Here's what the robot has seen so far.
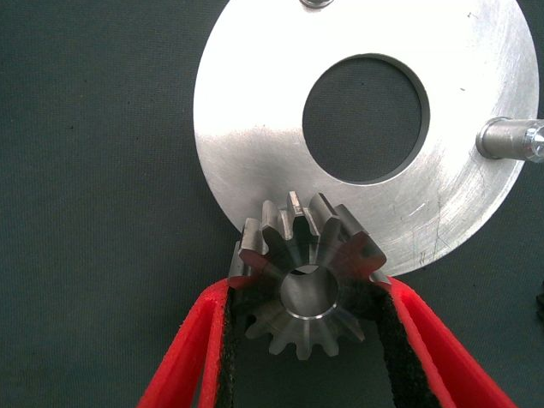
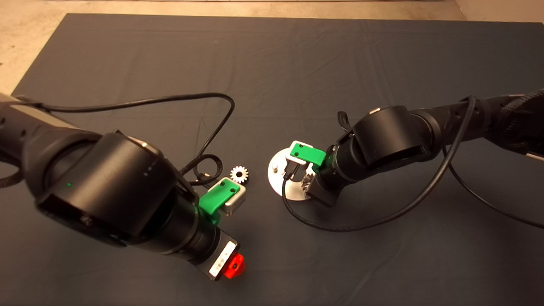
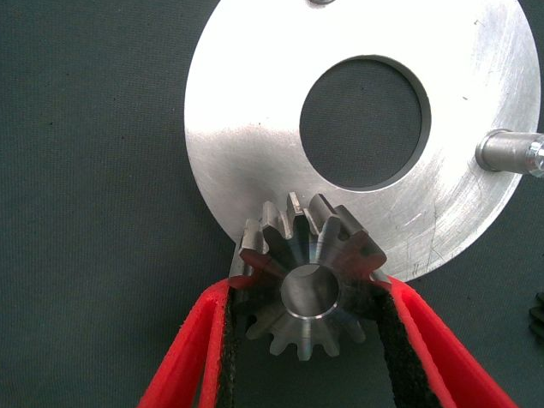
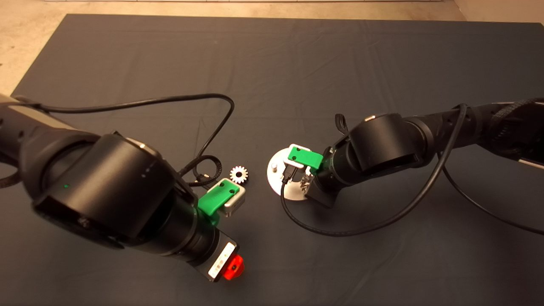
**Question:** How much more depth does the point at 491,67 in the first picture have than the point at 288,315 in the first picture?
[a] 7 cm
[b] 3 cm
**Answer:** b

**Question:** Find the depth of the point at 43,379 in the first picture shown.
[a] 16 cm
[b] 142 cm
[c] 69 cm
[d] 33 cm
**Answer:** a

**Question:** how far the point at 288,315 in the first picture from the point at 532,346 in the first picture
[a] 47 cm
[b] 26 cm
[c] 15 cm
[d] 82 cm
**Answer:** c

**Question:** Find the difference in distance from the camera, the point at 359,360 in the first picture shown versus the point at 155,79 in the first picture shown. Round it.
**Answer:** 3 cm.

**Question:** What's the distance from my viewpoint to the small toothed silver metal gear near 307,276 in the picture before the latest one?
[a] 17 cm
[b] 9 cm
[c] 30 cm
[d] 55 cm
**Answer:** b

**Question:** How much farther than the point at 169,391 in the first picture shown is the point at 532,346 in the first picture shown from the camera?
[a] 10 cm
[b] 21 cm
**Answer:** a

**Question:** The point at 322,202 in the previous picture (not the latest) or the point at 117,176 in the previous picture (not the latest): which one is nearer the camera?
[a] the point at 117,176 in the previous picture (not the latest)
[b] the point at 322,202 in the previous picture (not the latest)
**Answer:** b

